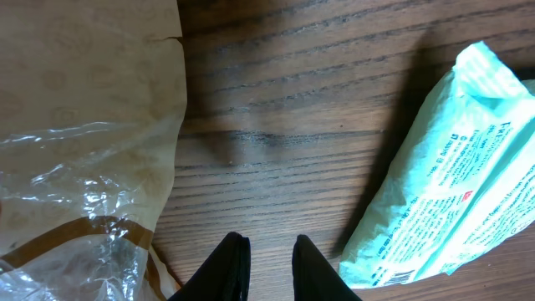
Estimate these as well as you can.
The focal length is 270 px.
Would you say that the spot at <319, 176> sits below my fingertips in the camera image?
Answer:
No.
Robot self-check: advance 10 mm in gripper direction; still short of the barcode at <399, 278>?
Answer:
Yes
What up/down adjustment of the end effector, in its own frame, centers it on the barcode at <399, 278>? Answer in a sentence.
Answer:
In the gripper's own frame, the vertical correction needed to align with the barcode at <399, 278> is 43 mm down.
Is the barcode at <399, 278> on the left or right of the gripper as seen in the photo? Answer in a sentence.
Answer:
From the hand's current position, the barcode at <399, 278> is to the right.
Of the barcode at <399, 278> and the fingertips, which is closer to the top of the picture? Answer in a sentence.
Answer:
The fingertips are closer to the top edge than the barcode at <399, 278>.
